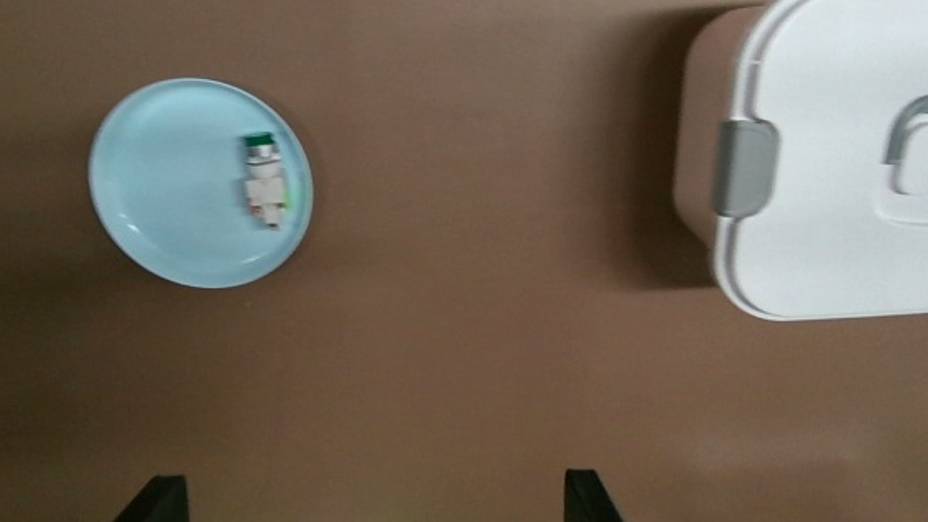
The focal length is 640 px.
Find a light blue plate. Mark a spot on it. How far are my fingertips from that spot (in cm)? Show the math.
Where the fingertips would meet: at (380, 487), depth ~ 16.4 cm
Light blue plate: at (168, 160), depth ~ 54.7 cm
Forward = object depth - fingertip depth = 54.7 - 16.4 = 38.3 cm
Right of the fingertips ~ -20.6 cm
Down from the fingertips ~ -13.6 cm
Straight-line distance = sqrt(forward**2 + right**2 + down**2) = sqrt(38.3**2 + (-20.6)**2 + (-13.6)**2) = 45.6 cm
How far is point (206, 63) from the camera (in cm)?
52.5
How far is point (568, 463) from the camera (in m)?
0.688
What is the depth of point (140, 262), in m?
0.563
